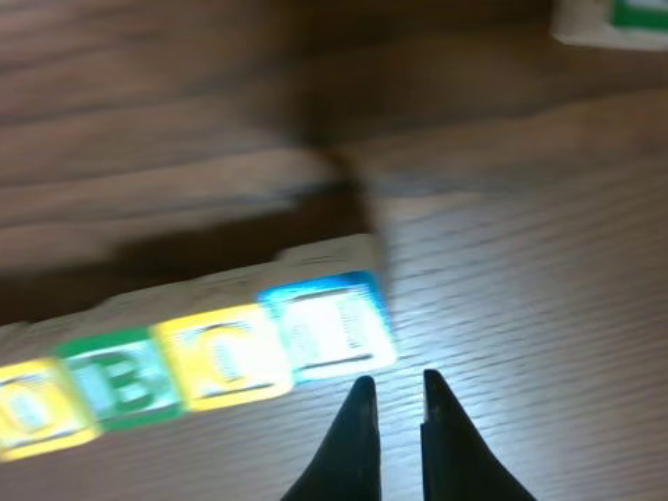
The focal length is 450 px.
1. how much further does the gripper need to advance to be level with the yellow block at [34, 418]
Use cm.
2.5 cm
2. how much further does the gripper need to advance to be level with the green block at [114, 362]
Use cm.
2.8 cm
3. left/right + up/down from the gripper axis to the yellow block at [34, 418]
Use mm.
103 mm to the left / 28 mm down
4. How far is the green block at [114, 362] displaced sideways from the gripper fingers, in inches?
3.0 in to the left
